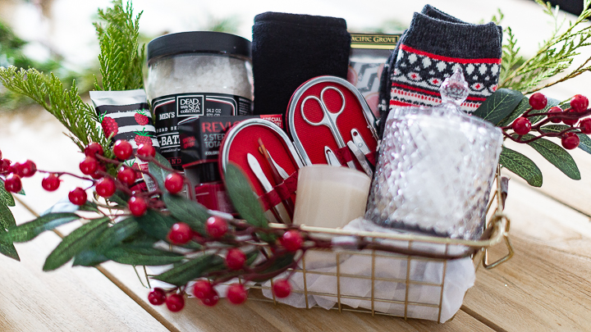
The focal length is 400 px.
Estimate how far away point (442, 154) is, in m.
0.391
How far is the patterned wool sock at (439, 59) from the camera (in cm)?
52.1
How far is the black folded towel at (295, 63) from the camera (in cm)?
55.5
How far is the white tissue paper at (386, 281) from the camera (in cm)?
37.3
